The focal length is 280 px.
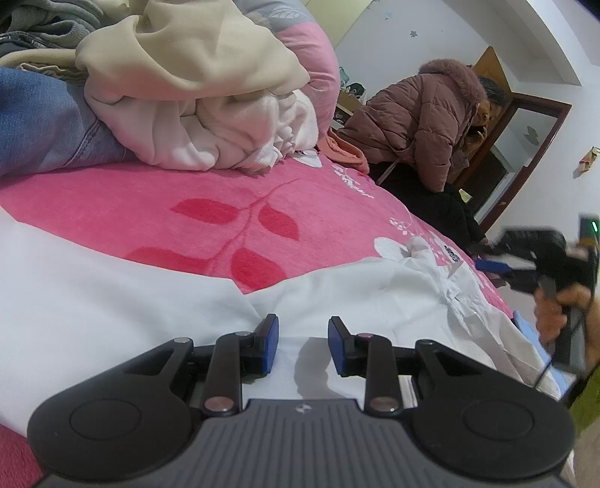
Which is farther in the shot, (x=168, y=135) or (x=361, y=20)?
(x=361, y=20)

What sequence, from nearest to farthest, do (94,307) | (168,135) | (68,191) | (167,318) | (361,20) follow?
(94,307) → (167,318) → (68,191) → (168,135) → (361,20)

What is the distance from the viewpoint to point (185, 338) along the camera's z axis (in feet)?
0.310

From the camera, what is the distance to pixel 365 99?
6.190ft

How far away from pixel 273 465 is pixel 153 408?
0.032m

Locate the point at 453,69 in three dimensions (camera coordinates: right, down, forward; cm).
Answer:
(50.0, -62.1, 66.7)

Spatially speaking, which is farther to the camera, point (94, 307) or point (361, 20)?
point (361, 20)

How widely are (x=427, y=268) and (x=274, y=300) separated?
0.230 m

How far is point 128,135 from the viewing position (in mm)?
187

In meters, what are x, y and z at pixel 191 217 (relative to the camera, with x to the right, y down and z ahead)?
(-0.083, -0.030, 0.197)

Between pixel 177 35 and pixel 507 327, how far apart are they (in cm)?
54.4

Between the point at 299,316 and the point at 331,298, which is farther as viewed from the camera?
the point at 331,298

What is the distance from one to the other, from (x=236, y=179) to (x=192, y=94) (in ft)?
0.399

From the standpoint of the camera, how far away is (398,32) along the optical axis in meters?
1.698

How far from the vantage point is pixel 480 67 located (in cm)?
151.9

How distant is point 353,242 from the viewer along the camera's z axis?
340mm

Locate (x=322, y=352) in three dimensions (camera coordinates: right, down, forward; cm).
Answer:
(1.2, 5.4, 15.4)

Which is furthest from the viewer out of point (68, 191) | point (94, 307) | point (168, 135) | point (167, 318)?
point (168, 135)

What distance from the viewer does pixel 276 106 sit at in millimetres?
266

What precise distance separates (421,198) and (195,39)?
845mm

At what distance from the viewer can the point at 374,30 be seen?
1701mm

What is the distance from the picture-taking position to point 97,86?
13.3cm

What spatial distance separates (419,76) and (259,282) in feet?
3.155
